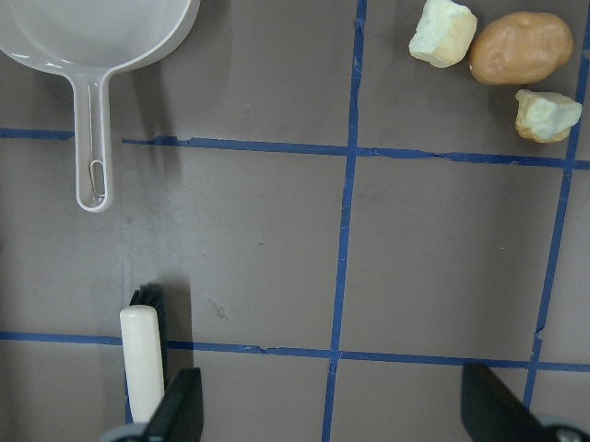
Q: How far is pixel column 430, row 68 from me, looking through this camera?
A: 45 centimetres
B: 93 centimetres
A: A
Q: Can you tell how far pixel column 491, row 264 is from the camera?
A: 106 centimetres
B: 49 centimetres
A: B
Q: Which one is closer up, pixel column 390, row 236 or pixel column 97, row 94?
A: pixel column 390, row 236
B: pixel column 97, row 94
A: B
Q: Depth reading at pixel column 572, row 32?
A: 176 centimetres
B: 44 centimetres
C: 111 centimetres
D: 70 centimetres
A: B
Q: How far away does pixel column 268, row 282 sit from the point where this was shot?
A: 49 centimetres
B: 154 centimetres
C: 87 centimetres
A: A
Q: How far is pixel column 548, row 185 from me, looking through this camera?
A: 47 centimetres
B: 22 centimetres
A: A
